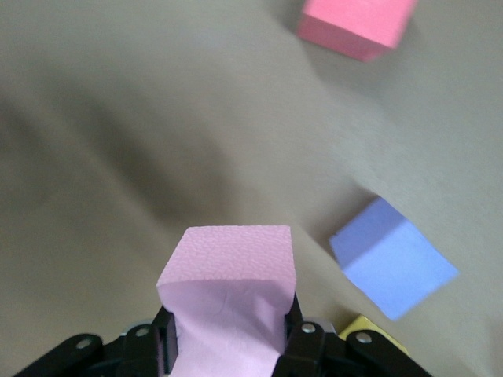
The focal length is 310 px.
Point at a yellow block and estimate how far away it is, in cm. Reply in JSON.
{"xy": [362, 322], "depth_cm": 29.6}
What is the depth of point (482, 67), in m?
0.239
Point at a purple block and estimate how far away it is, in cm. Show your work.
Pixel: (385, 255)
Edges: (360, 289), (419, 231)
Size in the image = √((419 - 360)² + (289 - 231)²) = 83 px
Physical size ≈ 6.1 cm
Depth = focal length × physical size / size in the image = 310 × 6.1 / 83 = 22.8 cm
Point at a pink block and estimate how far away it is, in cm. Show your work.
Pixel: (225, 283)
Edges: (161, 301), (291, 301)
Size in the image = 291 - 161 = 130 px
Physical size ≈ 5.3 cm
Depth = focal length × physical size / size in the image = 310 × 5.3 / 130 = 12.6 cm
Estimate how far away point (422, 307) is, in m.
0.291
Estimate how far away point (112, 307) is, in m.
0.313
